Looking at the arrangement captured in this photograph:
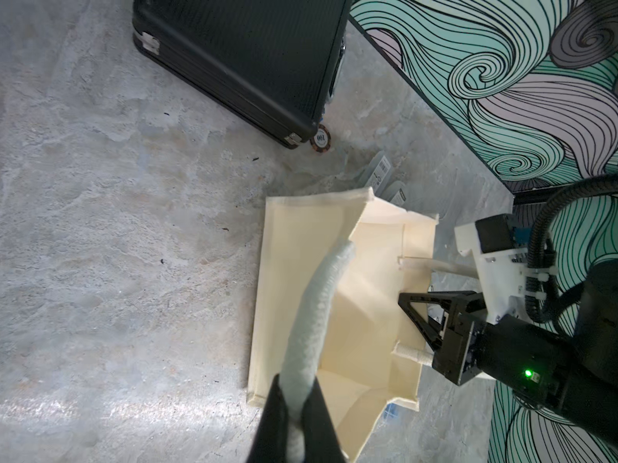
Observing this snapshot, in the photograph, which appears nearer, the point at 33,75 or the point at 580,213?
the point at 33,75

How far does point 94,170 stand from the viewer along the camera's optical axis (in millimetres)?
242

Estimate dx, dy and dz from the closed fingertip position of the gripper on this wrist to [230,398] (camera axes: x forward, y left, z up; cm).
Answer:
(21.1, 9.0, -13.7)

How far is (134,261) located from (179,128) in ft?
0.476

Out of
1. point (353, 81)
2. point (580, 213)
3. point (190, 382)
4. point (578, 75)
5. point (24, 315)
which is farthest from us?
point (580, 213)

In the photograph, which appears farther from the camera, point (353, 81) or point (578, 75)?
point (578, 75)

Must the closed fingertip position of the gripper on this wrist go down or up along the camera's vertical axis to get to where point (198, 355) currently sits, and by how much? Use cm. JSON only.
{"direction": "down", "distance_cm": 8.0}

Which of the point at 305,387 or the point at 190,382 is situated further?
the point at 190,382

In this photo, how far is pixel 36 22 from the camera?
22.3 cm

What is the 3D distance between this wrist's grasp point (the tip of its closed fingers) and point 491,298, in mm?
231

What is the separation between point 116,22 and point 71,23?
0.124ft

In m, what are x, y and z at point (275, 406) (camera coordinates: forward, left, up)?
(0.075, 0.010, -0.048)

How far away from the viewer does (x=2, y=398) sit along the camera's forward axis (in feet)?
0.654

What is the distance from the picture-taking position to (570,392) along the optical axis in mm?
201

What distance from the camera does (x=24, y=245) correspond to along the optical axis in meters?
0.211

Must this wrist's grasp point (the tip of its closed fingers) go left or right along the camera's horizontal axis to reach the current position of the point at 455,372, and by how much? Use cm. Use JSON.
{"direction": "right", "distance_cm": 14.0}

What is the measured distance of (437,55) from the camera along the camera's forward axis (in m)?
0.530

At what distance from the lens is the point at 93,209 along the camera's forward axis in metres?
0.239

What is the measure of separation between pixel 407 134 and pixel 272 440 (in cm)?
56.9

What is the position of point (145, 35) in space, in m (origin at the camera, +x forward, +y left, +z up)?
(0.243, 0.158, 0.177)

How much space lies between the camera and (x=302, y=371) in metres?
0.084

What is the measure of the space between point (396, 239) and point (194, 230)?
0.243 metres

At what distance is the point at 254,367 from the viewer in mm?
319

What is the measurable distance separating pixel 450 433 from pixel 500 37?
29.60 inches

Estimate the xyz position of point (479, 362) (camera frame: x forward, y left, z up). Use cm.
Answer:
(25.0, -15.9, -11.6)

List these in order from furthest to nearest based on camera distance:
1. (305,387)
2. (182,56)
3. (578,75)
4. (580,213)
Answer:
(580,213), (578,75), (182,56), (305,387)

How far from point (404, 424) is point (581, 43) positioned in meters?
0.693
